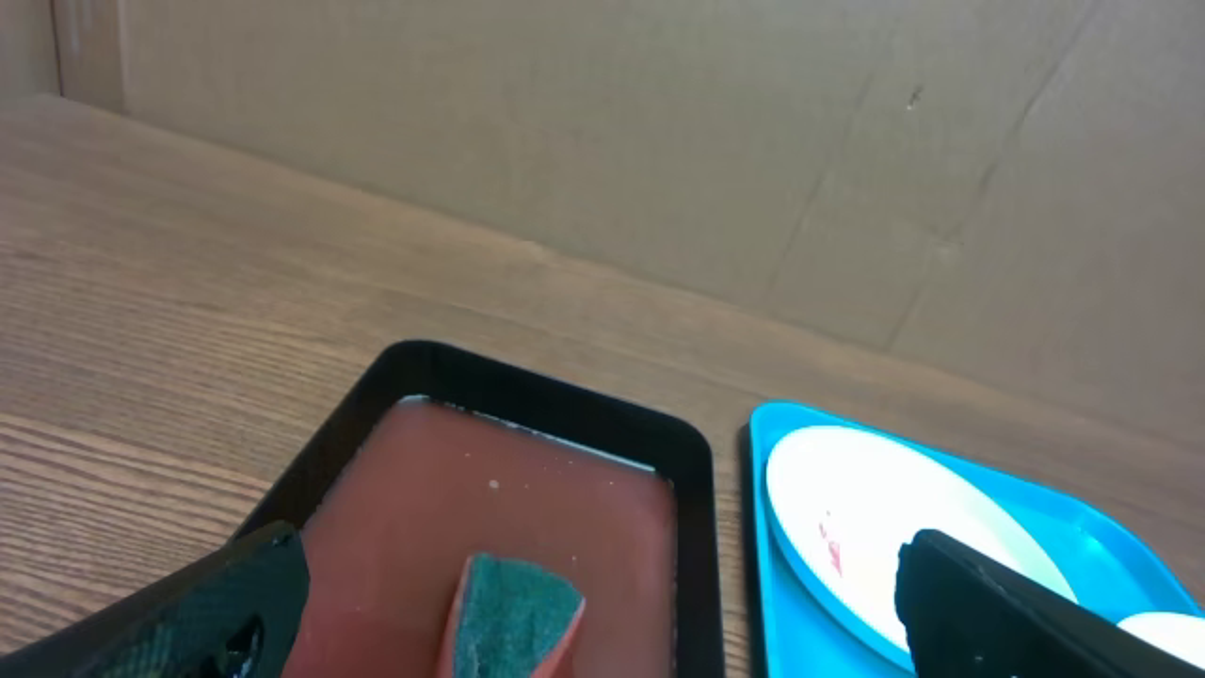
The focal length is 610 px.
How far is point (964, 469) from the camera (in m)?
0.455
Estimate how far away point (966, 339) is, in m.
0.637
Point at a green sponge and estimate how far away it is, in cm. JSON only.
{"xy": [513, 616], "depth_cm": 23.3}
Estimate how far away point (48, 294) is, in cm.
34.7
